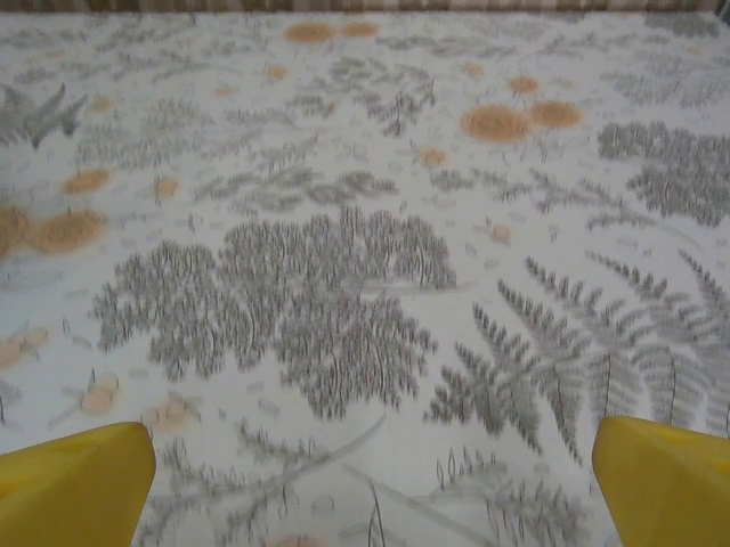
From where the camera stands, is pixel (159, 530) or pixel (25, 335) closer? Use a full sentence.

Between pixel (159, 530) and pixel (25, 335), the one closer to the camera is pixel (159, 530).

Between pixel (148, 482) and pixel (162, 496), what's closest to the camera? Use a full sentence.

Between pixel (148, 482) and pixel (162, 496), the one that comes first in depth is pixel (148, 482).

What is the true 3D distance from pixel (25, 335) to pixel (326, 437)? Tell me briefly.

Straight-line distance, pixel (25, 335) to pixel (326, 437): 13.1 centimetres.

